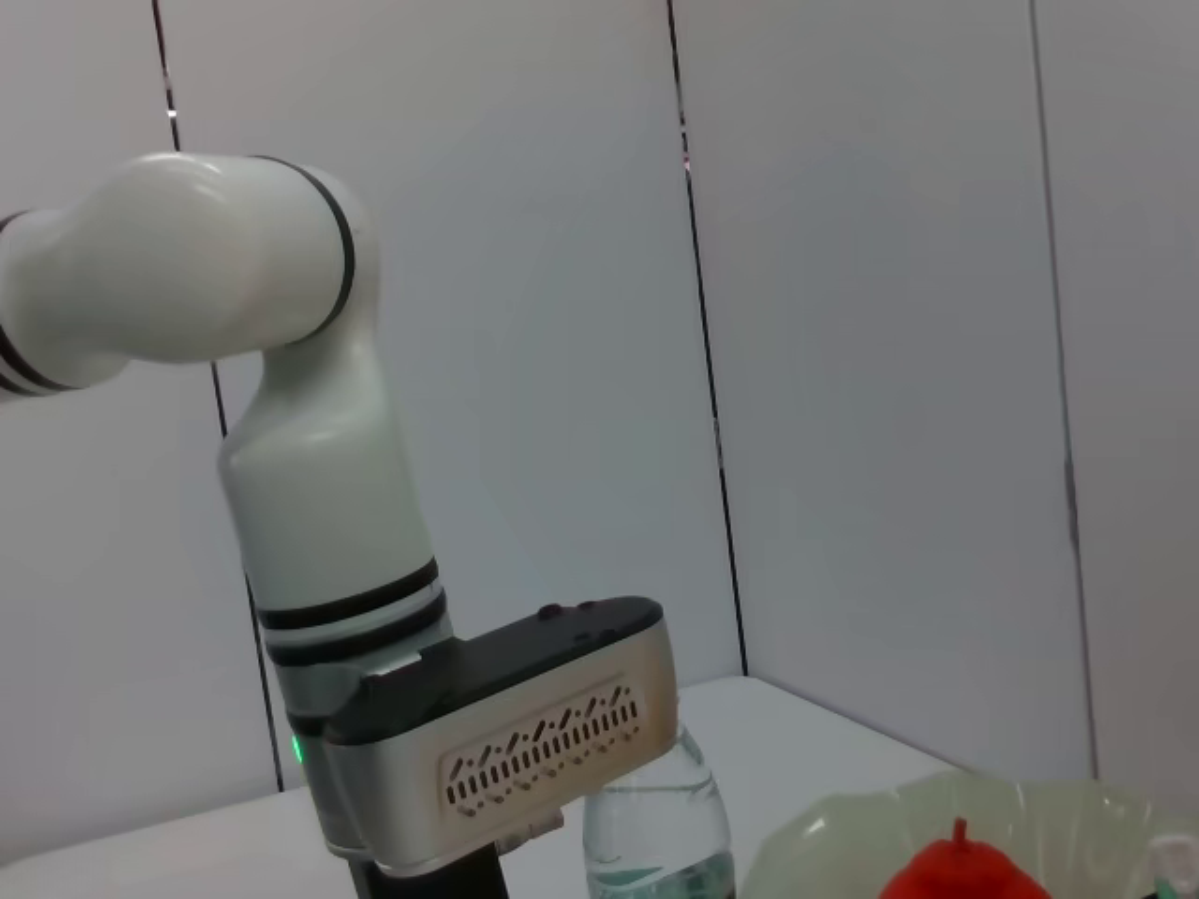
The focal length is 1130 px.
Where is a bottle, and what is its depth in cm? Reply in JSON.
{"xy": [656, 845], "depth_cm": 44.4}
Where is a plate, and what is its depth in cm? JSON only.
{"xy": [853, 834], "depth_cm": 57.3}
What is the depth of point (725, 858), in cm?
46.1
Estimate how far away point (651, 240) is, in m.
0.96
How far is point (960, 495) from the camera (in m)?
0.71
